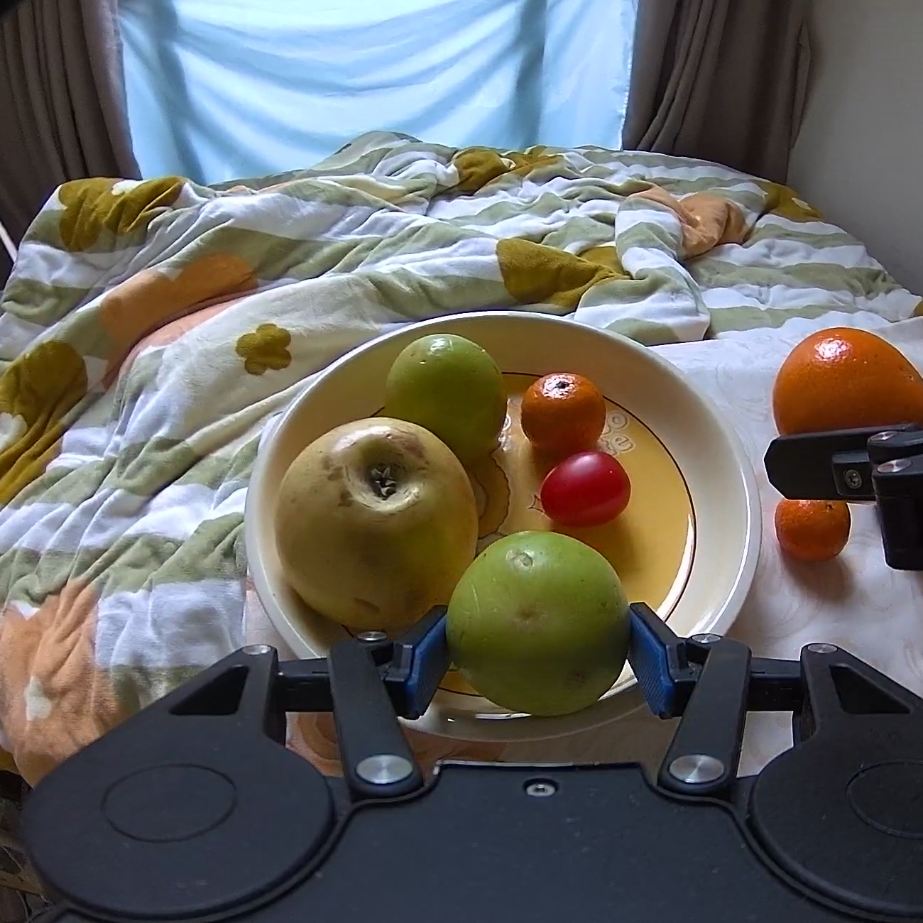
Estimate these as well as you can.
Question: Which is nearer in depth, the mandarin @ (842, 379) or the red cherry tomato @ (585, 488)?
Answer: the mandarin

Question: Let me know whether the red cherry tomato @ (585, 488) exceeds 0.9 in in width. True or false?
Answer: true

